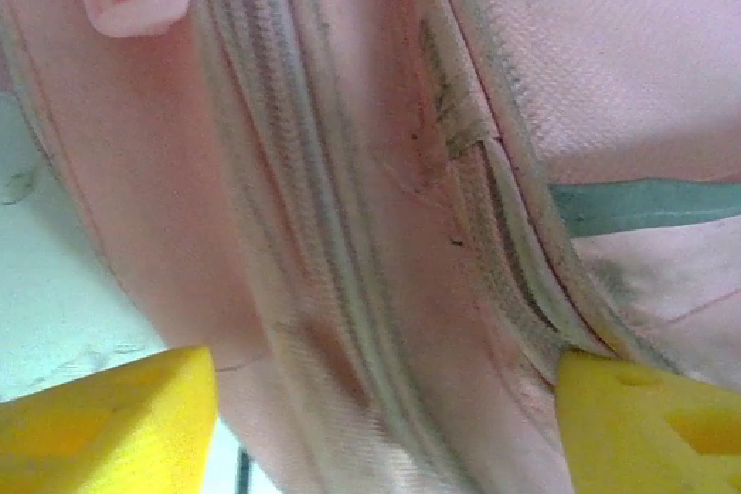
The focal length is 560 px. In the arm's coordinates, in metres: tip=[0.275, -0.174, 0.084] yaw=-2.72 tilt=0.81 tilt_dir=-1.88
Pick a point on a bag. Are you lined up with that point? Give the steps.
Bag: pixel (411, 115)
Spot straight below the gripper: (378, 373)
Error right in the picture ≈ 0.001 m
Error up in the picture ≈ 0.043 m
Picture right, in the arm's axes = (cos(yaw), sin(yaw)) = (cos(-2.72), sin(-2.72)) = (-0.912, -0.409)
Picture up, in the arm's axes = (-sin(yaw), cos(yaw)) = (0.409, -0.912)
Move = error right × picture right + error up × picture up = 0.001 × (-0.912, -0.409) + 0.043 × (0.409, -0.912) = (0.017, -0.040) m
Target = tip + move = (0.275, -0.174) + (0.017, -0.040) = (0.292, -0.214) m
Length of the move = √(0.017² + (-0.040)²) = 0.043 m
Lined up (within 0.02 m)? 0.043 ≥ 0.02, so no
